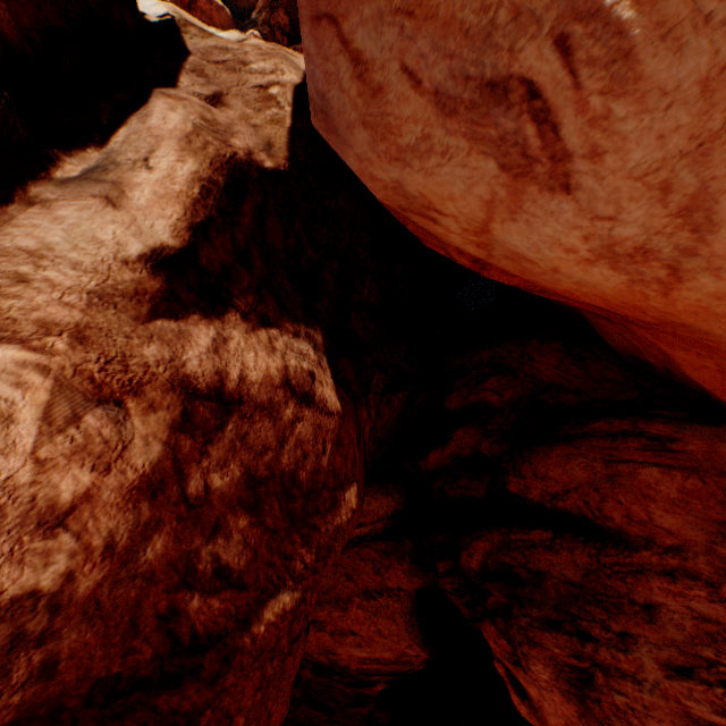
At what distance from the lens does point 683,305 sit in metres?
3.40

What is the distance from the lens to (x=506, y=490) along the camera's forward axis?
8133mm

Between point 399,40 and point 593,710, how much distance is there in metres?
9.90

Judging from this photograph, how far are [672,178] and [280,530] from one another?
601 cm

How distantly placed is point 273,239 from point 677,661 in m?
9.53

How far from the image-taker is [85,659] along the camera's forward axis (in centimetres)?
323

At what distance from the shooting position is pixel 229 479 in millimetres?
4645

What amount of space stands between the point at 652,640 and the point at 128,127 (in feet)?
37.2

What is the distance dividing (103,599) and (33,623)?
0.48 m

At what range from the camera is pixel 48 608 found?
9.84 ft

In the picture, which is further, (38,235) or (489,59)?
(38,235)

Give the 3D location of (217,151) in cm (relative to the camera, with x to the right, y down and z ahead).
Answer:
(-210, -305, 523)

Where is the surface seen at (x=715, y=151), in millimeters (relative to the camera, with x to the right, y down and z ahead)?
(2604, -1564, 2684)

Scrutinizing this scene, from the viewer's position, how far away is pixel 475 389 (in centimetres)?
933

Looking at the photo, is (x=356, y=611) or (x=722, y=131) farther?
(x=356, y=611)

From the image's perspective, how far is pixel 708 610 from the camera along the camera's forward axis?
5.80 m

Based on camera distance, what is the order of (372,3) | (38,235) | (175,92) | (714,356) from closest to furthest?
(372,3)
(38,235)
(714,356)
(175,92)

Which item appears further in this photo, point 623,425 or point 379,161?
point 623,425

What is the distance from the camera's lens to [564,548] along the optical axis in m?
6.97

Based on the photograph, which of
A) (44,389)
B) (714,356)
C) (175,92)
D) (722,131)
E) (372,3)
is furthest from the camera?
(175,92)

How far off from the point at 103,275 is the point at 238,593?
165 inches

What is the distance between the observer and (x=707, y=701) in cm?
545

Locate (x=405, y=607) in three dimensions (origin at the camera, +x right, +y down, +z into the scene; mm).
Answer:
(1413, 8118, 12055)
